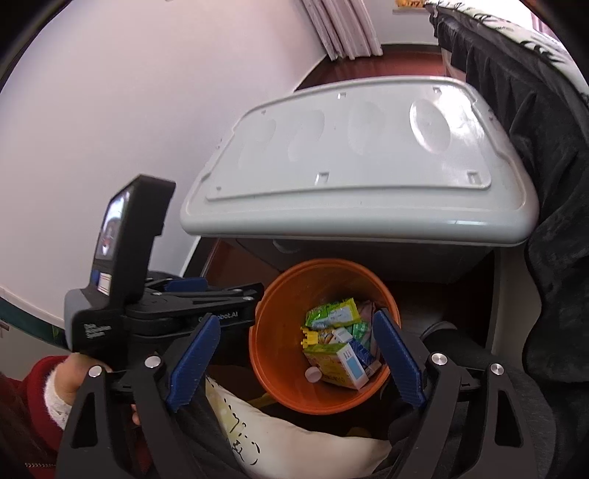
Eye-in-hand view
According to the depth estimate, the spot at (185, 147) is 69.6 cm from the camera.
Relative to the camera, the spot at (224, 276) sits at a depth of 84.2 cm.
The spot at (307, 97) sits 48.7 cm from the camera.
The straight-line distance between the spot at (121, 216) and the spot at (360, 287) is 38.5 cm.
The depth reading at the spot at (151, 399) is 4.8 cm.
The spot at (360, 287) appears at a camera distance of 40.6 cm.
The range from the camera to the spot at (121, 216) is 10.5 cm.
